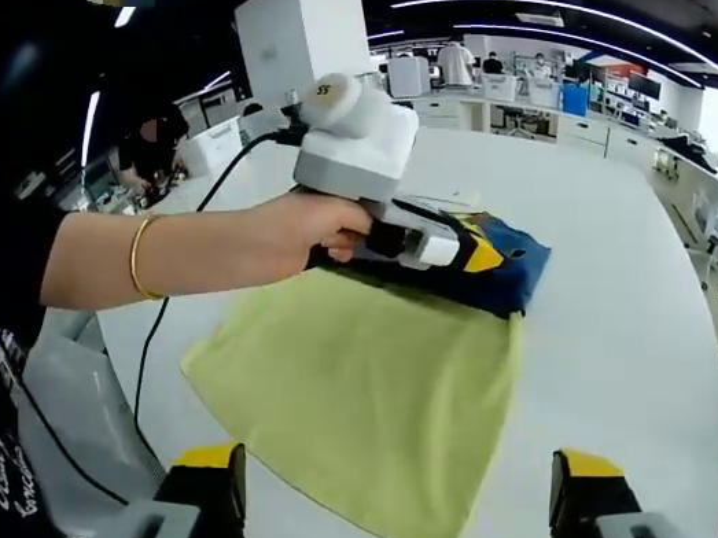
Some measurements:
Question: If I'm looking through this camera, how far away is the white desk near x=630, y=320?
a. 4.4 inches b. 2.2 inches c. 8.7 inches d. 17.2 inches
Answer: c.

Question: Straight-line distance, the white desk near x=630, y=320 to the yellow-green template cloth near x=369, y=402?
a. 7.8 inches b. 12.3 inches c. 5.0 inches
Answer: b.

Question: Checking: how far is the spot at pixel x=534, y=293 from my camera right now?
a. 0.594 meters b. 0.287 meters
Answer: b.

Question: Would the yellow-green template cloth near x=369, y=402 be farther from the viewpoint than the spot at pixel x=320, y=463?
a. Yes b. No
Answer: a.

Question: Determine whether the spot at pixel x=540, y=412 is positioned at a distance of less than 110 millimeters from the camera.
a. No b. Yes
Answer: a.

